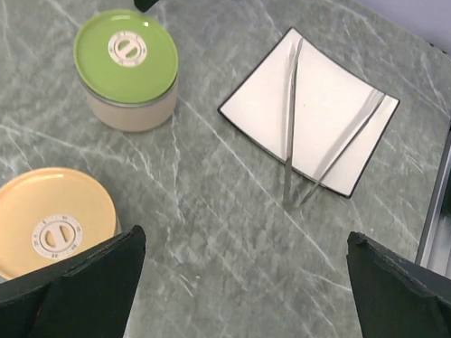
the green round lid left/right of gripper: Left.
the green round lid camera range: 41.2 cm.
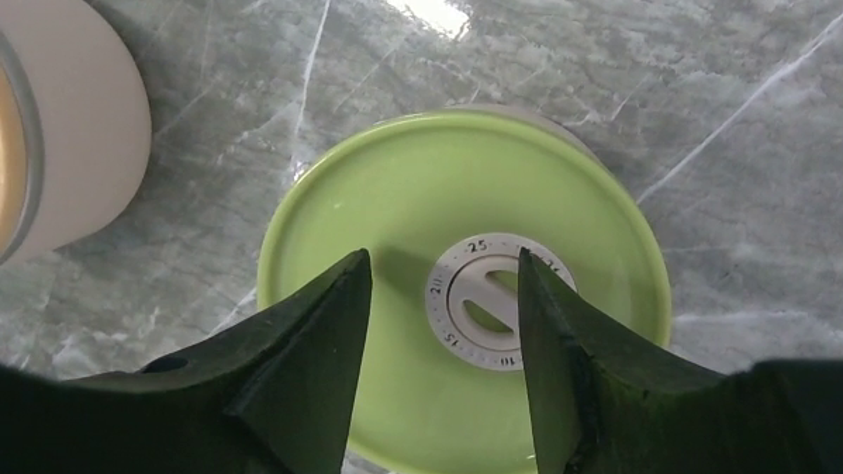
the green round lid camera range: 14.9 cm.
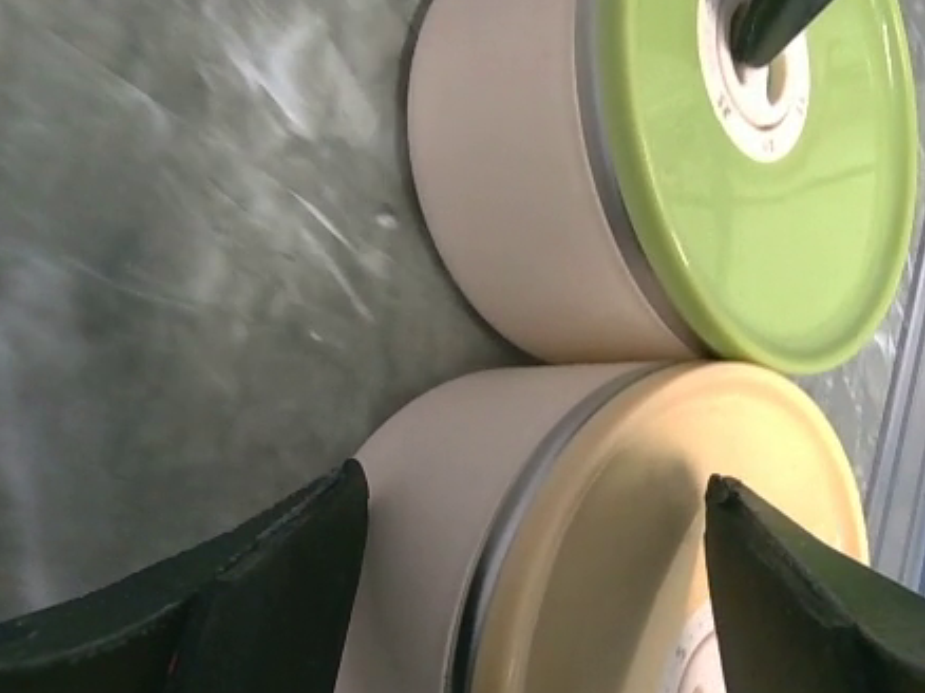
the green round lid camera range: 17.1 cm.
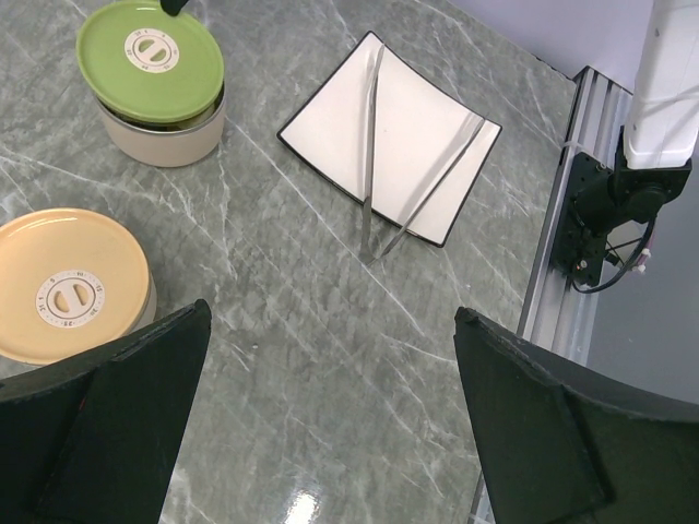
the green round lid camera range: 37.7 cm.
